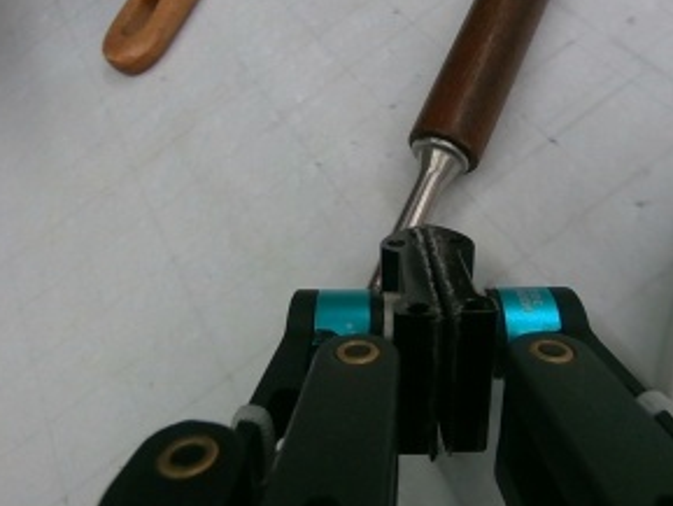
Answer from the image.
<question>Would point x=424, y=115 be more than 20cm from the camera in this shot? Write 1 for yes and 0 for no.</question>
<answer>0</answer>
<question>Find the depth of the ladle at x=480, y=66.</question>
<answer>10.3cm</answer>
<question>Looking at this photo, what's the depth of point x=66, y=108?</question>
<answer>19.0cm</answer>
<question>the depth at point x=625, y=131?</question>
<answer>11.1cm</answer>
